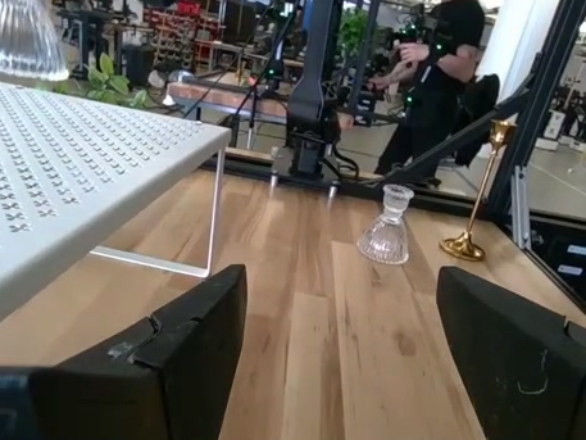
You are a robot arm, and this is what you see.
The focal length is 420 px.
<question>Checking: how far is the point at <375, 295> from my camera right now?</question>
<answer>Maybe 0.456 m.</answer>
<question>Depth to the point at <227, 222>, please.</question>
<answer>0.566 m, roughly.</answer>
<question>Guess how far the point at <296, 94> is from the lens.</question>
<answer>Close to 0.696 m.</answer>
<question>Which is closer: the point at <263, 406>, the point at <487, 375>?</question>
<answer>Should be the point at <487, 375>.</answer>
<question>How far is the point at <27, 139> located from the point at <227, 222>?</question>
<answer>It's about 0.328 m.</answer>
